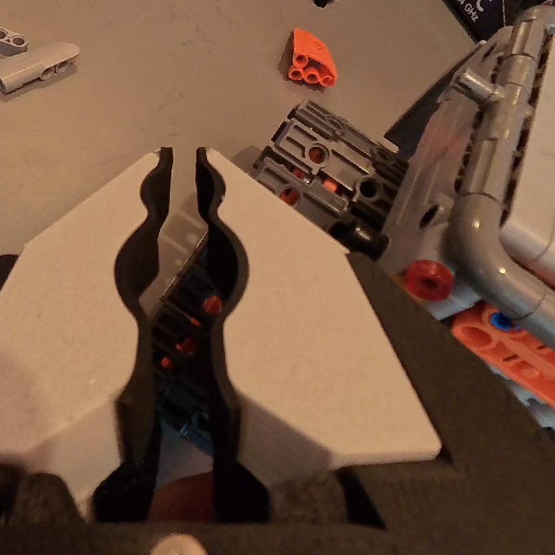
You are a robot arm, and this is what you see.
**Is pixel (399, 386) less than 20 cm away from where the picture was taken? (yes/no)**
yes

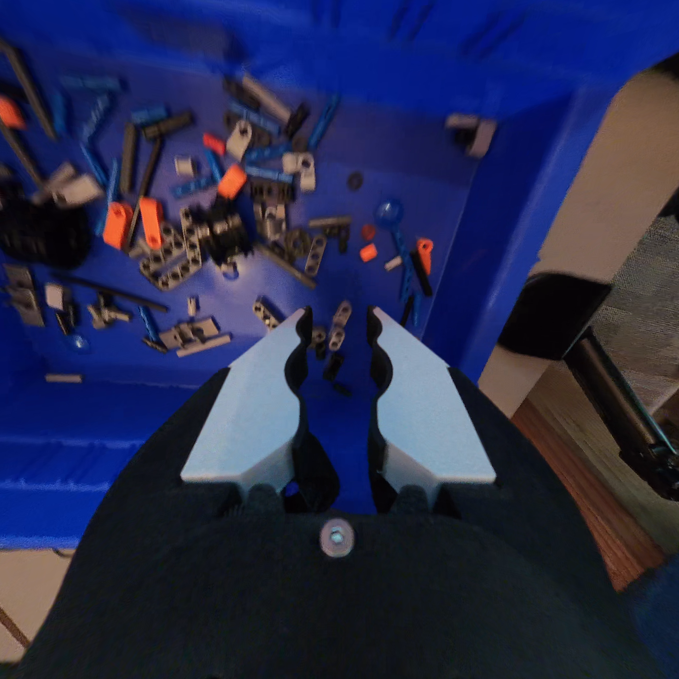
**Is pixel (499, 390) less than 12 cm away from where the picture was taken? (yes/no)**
no

